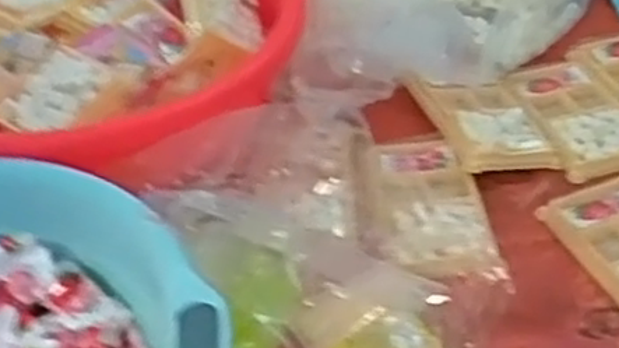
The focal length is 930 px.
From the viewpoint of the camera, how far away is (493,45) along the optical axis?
0.758 metres

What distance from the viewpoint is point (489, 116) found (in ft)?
2.275

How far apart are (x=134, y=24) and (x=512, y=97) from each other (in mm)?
295

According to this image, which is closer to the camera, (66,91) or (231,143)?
(231,143)

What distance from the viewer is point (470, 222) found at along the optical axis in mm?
619

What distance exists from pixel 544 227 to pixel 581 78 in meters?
0.165

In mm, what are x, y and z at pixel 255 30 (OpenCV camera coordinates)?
(-40, -106, 688)

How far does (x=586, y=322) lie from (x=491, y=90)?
0.744 feet

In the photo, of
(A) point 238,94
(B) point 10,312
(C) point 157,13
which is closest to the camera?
(B) point 10,312

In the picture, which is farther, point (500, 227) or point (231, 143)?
point (500, 227)

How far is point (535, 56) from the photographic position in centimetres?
76.2

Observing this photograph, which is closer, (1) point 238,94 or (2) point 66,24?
(1) point 238,94

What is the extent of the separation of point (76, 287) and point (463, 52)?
36.8 cm

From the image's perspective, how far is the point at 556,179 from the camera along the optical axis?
66.0cm

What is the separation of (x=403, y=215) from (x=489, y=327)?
10.4 centimetres

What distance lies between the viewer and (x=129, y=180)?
1.848 ft

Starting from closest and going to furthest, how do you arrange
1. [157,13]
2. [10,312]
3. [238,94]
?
[10,312], [238,94], [157,13]

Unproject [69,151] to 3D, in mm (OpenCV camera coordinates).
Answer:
(-141, -14, 560)

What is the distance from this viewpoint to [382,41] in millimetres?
718

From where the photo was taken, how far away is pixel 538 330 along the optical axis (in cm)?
56.1

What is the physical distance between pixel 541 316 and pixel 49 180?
30.6 centimetres

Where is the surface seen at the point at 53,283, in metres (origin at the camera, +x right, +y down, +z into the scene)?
(-0.141, 0.060, 0.534)

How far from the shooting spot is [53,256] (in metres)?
0.547
